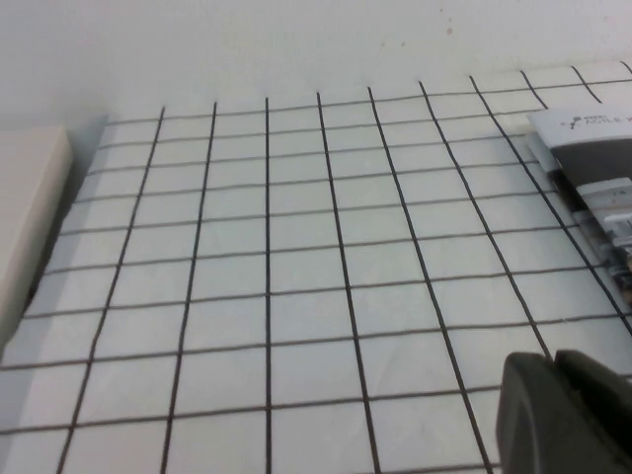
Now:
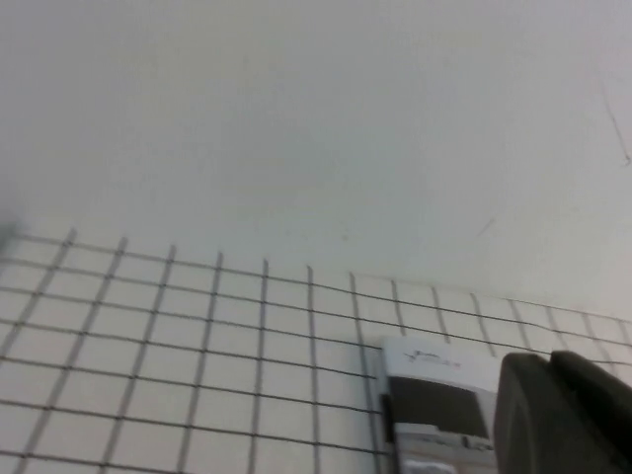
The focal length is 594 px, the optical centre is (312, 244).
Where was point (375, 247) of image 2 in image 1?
[492, 30]
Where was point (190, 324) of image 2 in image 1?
[309, 159]
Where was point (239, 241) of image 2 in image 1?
[334, 69]
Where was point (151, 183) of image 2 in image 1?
[223, 23]
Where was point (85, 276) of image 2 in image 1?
[187, 143]
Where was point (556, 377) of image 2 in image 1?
on the gripper
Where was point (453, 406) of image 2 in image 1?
out of view
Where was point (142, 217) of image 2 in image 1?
[225, 70]
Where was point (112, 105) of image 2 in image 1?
out of view
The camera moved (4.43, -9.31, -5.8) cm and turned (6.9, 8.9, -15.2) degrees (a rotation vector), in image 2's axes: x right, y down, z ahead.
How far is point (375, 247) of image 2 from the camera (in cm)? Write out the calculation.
Match in image 1: (492, 30)
Lens distortion: small
With the camera's turn undone = (492, 30) rotated by (-6.9, -8.9, 15.2) degrees = (429, 152)
Disparity in y = 152 - 247 = -95 px
Pixels from centre = 152 - 244 = -92 px
Depth = (focal length · move down - pixels from centre · move ahead) / disparity = (594 · (-9.31) - (-92) · (-5.8)) / (-95) = (-5530.14 - 533.6) / (-95) = -6063.74 / (-95) = 63.8 cm
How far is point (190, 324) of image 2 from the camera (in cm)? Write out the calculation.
Match in image 1: (309, 159)
Lens distortion: small
With the camera's turn undone = (309, 159) rotated by (-6.9, -8.9, 15.2) degrees = (230, 220)
Disparity in y = 220 - 324 = -104 px
Pixels from centre = 220 - 244 = -24 px
Depth = (focal length · move down - pixels from centre · move ahead) / disparity = (594 · (-9.31) - (-24) · (-5.8)) / (-104) = (-5530.14 - 139.2) / (-104) = -5669.34 / (-104) = 54.5 cm
